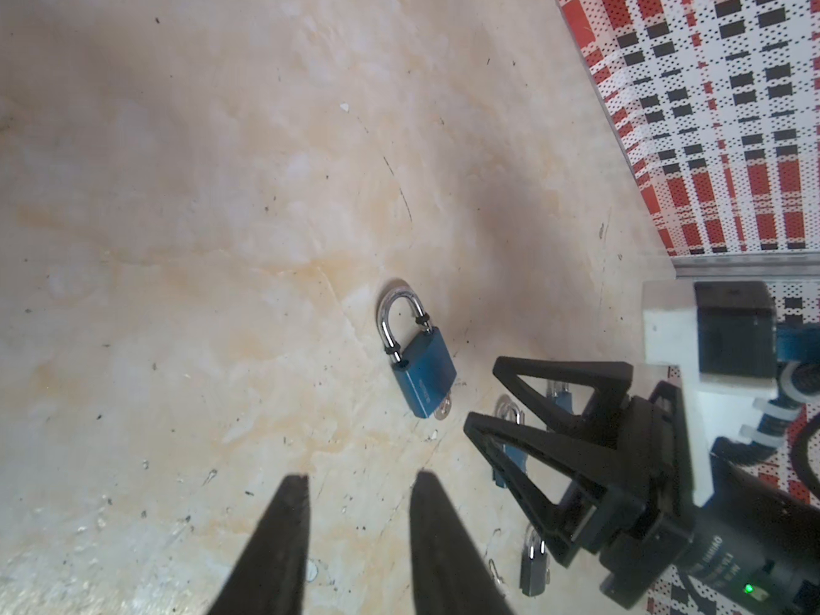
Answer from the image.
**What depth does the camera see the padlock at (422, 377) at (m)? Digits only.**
0.278

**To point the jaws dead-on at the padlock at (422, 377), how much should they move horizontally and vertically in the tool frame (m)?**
0.045 right, 0.102 down

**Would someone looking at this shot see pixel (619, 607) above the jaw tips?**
no

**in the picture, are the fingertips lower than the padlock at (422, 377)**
yes

